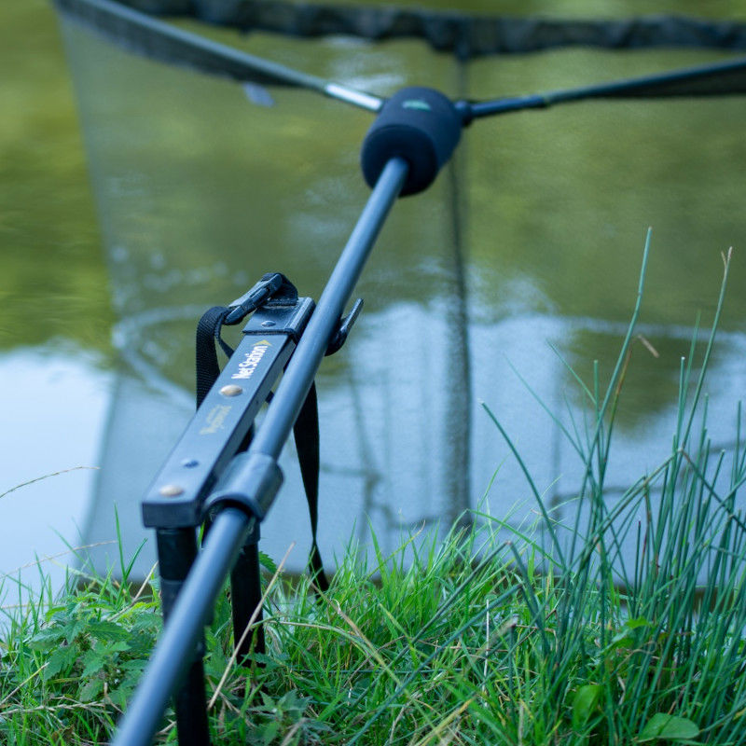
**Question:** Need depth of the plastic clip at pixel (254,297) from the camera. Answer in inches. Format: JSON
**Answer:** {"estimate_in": 42.0}

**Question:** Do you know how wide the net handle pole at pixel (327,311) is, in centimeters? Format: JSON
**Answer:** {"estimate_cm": 1.8}

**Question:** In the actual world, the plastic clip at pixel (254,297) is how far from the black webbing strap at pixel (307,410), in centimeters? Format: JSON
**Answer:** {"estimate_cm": 12.7}

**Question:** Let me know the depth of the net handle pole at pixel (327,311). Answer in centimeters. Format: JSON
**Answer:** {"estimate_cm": 108.8}

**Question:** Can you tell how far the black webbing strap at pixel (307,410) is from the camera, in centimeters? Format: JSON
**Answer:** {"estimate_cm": 115.6}

